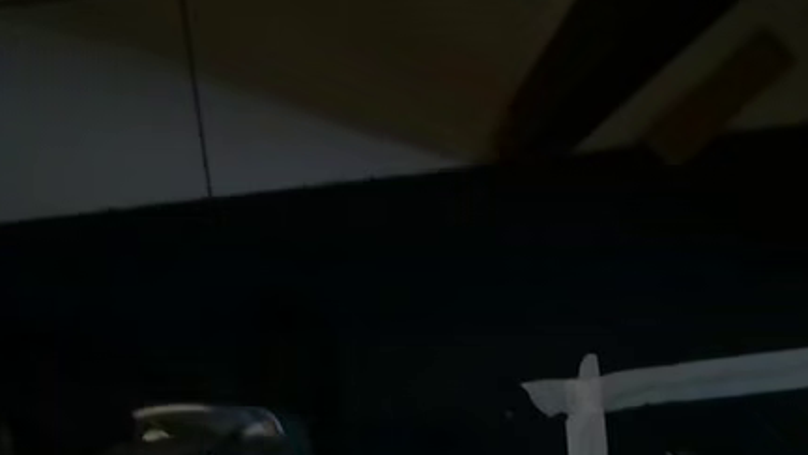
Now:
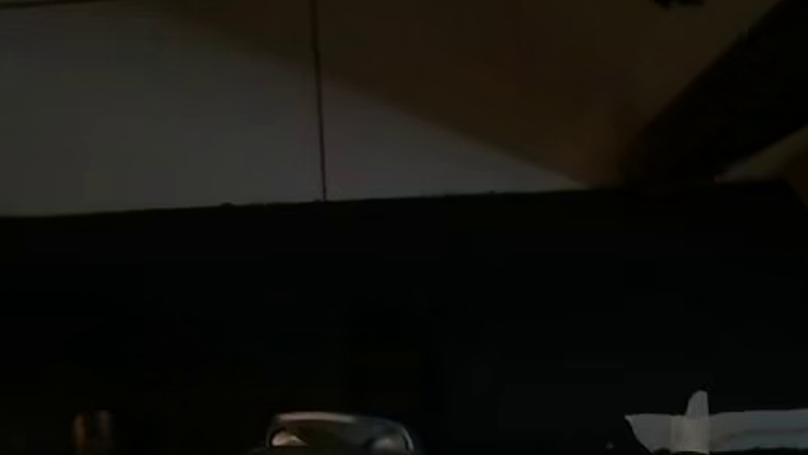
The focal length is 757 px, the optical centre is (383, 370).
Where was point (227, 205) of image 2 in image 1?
[111, 209]
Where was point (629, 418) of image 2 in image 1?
[524, 386]
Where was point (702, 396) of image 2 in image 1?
[592, 358]
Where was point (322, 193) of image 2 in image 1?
[207, 190]
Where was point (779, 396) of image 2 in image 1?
[662, 351]
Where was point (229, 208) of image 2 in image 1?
[114, 212]
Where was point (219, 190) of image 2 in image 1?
[102, 194]
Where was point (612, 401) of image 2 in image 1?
[507, 371]
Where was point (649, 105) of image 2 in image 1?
[516, 84]
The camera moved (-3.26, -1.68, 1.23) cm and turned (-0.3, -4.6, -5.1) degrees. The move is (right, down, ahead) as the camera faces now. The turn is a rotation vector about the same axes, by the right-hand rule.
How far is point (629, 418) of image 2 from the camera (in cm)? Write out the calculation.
Match in image 1: (524, 386)
Lens distortion: small
With the camera's turn undone = (524, 386) rotated by (0.3, 4.6, 5.1) degrees = (586, 398)
Disparity in x = 586 − 629 = -43 px
Pixels from centre = 586 − 383 = 203 px
Depth = (focal length × move right − pixels from centre × move ahead) / disparity = (757 × (-3.26) − 203 × 1.23) / (-43) = (-2467.82 − 249.69) / (-43) = -2717.51 / (-43) = 63.2 cm
